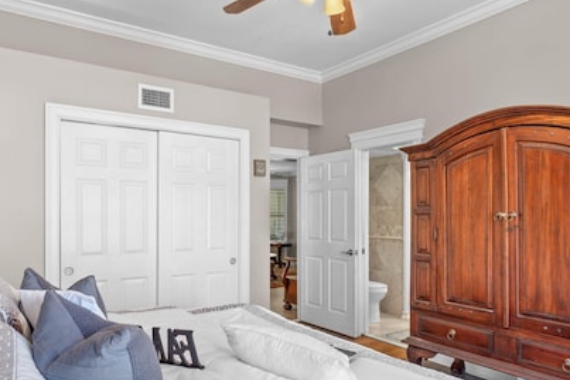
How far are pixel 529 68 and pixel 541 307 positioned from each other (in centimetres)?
174

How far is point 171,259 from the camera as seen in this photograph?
355cm

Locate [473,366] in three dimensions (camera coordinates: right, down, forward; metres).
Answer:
(1.47, 1.39, 3.40)

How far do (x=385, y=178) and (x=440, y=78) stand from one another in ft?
7.77

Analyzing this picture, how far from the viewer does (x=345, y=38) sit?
410cm

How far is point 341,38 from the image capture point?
162 inches

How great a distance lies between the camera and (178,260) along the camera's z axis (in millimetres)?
3590

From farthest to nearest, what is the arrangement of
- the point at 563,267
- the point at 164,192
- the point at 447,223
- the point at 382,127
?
the point at 382,127 > the point at 164,192 > the point at 447,223 > the point at 563,267

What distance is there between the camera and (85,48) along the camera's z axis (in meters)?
3.65

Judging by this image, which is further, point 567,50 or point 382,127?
point 382,127

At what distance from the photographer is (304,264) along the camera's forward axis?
5043 mm

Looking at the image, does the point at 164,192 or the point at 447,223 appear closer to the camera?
the point at 447,223

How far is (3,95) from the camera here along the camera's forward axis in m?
2.90

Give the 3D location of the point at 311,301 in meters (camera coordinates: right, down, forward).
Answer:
(0.30, 1.29, 4.95)

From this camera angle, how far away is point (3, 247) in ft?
9.30

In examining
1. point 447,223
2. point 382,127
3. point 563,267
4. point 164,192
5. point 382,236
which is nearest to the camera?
point 563,267

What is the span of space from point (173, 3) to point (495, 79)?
99.7 inches

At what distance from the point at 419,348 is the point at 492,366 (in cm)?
56

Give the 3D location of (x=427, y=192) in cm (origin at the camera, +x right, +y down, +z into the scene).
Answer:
(99, 3, 309)

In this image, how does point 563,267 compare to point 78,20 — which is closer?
point 563,267

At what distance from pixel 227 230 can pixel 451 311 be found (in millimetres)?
1940

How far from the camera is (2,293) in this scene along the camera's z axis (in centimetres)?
152

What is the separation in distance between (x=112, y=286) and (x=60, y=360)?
2.44 meters
